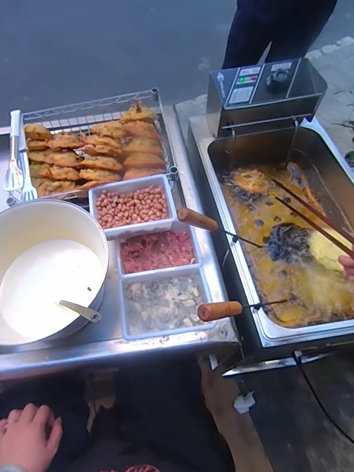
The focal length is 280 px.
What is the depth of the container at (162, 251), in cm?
60.2
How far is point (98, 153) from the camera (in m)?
0.683
